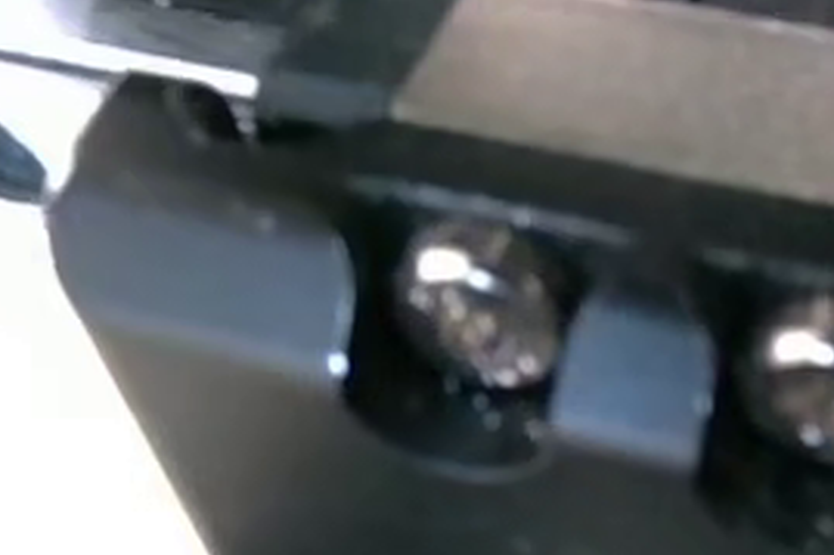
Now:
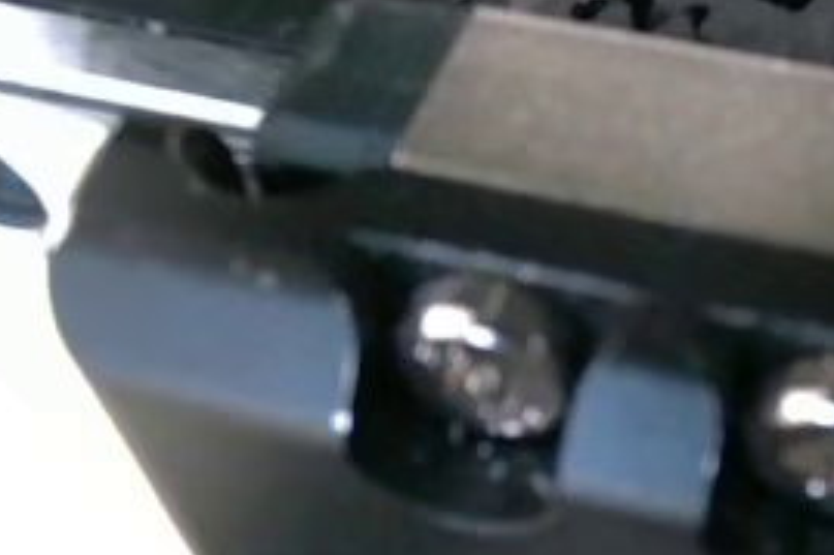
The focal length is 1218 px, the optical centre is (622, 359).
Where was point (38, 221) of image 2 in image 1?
[44, 199]
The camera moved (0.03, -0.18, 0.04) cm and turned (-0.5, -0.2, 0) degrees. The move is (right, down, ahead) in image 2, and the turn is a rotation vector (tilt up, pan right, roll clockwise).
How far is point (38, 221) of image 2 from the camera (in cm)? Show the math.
In image 1: (44, 199)
Lens distortion: small
Corrected for the turn = (44, 199) rotated by (0.5, 0.2, 0) degrees = (49, 188)
Parallax in y = 188 - 221 = -33 px
Pixels from centre = 188 - 359 = -171 px
Depth = (focal length * move down - pixels from centre * move ahead) / parallax = (1218 * (-0.18) - (-171) * 0.04) / (-33) = (-219.24 - (-6.84)) / (-33) = -212.4 / (-33) = 6.4 cm
